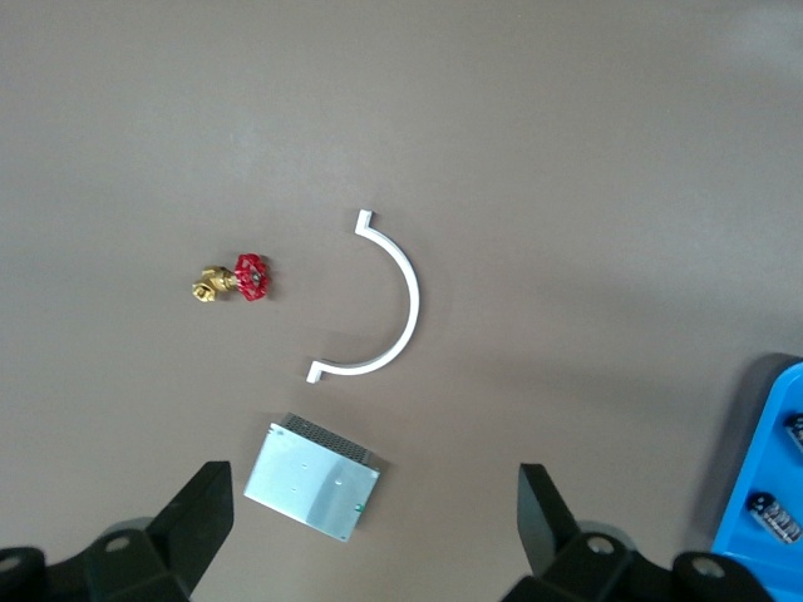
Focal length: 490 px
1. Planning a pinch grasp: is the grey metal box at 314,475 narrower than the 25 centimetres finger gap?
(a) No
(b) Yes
(b) Yes
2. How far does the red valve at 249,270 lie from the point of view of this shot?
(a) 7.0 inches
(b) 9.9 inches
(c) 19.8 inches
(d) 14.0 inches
(c) 19.8 inches
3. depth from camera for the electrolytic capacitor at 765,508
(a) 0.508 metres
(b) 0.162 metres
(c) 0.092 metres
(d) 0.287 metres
(a) 0.508 metres
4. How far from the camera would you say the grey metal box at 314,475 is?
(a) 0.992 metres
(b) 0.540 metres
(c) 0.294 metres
(b) 0.540 metres
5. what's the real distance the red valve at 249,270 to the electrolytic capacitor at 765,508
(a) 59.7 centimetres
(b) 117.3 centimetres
(a) 59.7 centimetres
